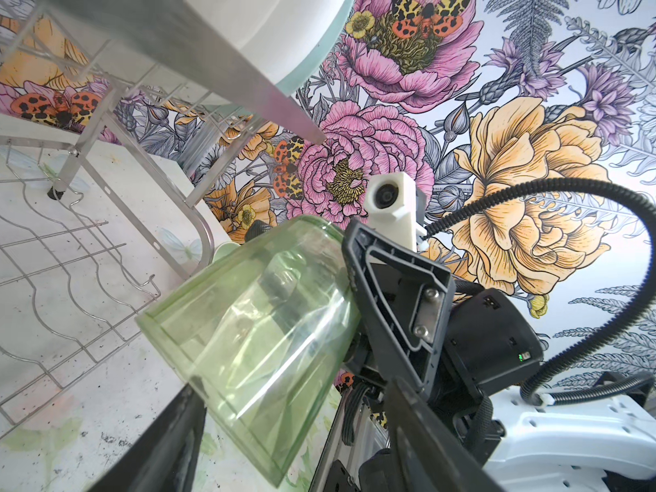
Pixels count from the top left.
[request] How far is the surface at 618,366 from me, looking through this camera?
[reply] 0.577 m from the camera.
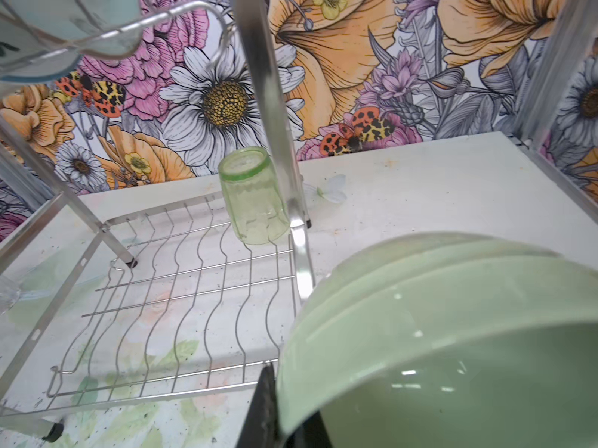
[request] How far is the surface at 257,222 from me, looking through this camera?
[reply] 0.300 m from the camera.
